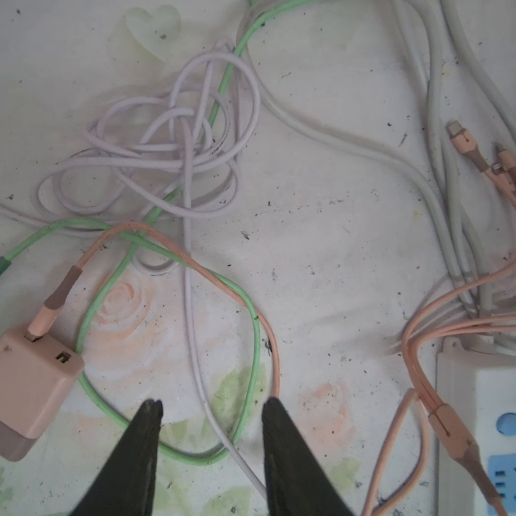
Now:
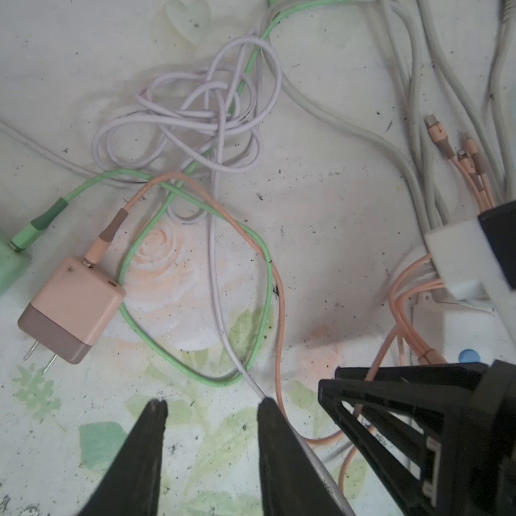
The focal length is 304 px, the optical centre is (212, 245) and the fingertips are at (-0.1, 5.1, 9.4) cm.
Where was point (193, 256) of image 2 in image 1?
[166, 311]
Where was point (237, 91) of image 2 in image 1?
[206, 117]
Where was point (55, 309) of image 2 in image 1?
out of view
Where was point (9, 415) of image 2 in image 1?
out of view
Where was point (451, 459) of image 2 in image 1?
out of view
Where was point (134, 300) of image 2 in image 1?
[97, 368]
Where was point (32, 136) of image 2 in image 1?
out of view
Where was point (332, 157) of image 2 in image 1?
[333, 181]
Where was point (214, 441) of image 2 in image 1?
out of view
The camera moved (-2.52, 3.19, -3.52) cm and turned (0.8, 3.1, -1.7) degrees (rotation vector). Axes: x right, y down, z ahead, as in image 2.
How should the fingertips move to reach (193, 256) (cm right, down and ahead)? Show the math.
Match in image 1: (166, 311)
Lens distortion: small
Corrected for the turn = (166, 311) rotated by (-0.8, -3.1, 1.7) degrees = (147, 314)
Parallax in y = 314 - 256 = 58 px
Pixels from centre = 314 - 245 = 69 px
Depth = (focal length × move down - pixels from centre × move ahead) / parallax = (304 × 3.19 - 69 × (-3.52)) / 58 = (969.76 - (-242.88)) / 58 = 1212.64 / 58 = 20.9 cm
Right of the camera = (x - centre x) × depth / focal length = (193 - 212) × 20.9 / 304 = -1.3 cm
Down from the camera = (y - centre y) × depth / focal length = (256 - 245) × 20.9 / 304 = 0.8 cm
Offset = (right, down, depth) - fingertips = (-1.3, 0.8, 20.9) - (-0.1, 5.1, 9.4) = (-1.2, -4.3, 11.5) cm
Would closing now pinch that exact spot? no
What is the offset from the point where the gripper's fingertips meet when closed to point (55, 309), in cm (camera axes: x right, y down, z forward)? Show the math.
Match in image 1: out of view, so can't triangulate
Estimated depth ≈ 17.1 cm
Right of the camera ≈ -8.8 cm
Down from the camera ≈ 3.4 cm
Offset = (right, down, depth) - fingertips = (-8.8, 3.4, 17.1) - (-0.1, 5.1, 9.4) = (-8.7, -1.7, 7.7) cm
Would closing now pinch that exact spot? no
